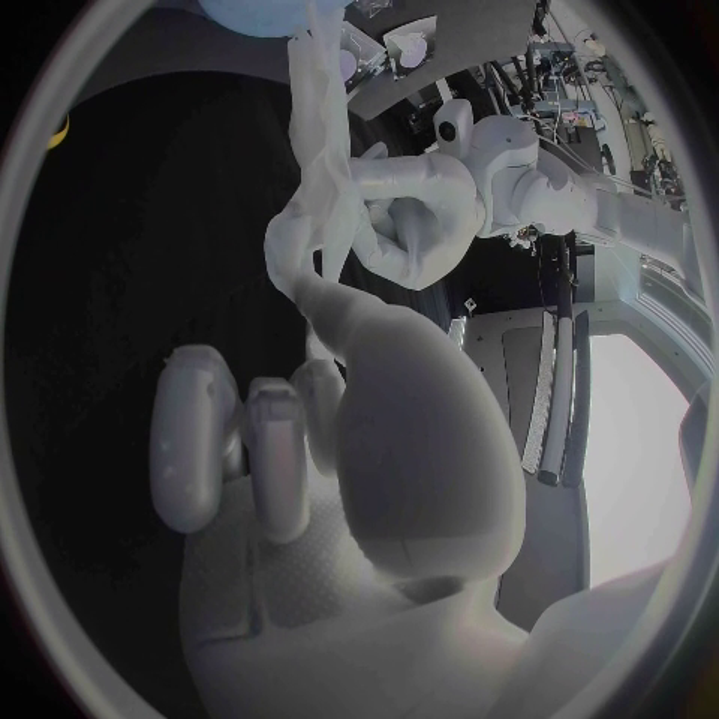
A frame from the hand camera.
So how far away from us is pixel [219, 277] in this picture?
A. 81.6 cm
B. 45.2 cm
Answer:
B.
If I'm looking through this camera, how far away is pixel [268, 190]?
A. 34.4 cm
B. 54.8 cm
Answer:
B.
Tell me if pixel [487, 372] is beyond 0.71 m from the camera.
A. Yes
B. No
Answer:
A.
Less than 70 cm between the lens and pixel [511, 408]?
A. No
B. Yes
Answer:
A.
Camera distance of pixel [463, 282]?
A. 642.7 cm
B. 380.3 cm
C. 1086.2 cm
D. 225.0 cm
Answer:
D.
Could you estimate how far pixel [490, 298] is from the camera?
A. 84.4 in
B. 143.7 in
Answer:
A.
